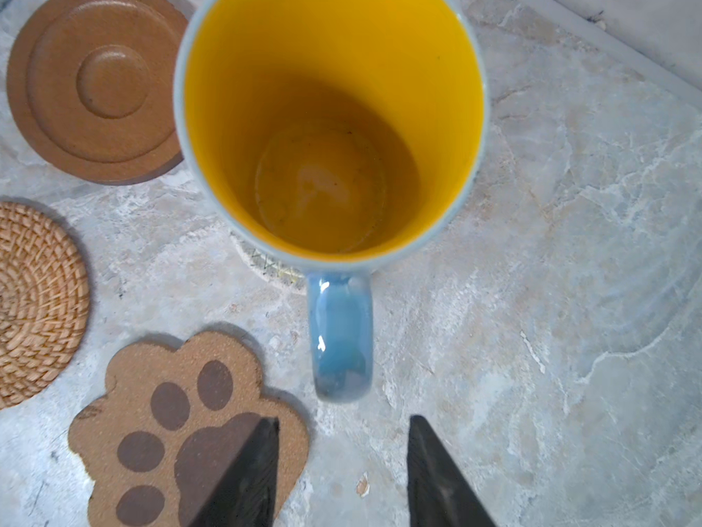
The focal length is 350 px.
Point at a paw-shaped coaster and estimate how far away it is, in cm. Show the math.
Pixel: (160, 437)
Edges: (71, 447), (297, 414)
Size in the image = sqrt((297 - 71)^2 + (447 - 414)^2) = 228 px
True size ≈ 12.3 cm
Distance from the camera = focal length * true size / size in the image = 350 * 12.3 / 228 = 18.9 cm
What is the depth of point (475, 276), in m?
0.22
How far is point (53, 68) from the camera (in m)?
0.20
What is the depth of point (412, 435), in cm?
8.7
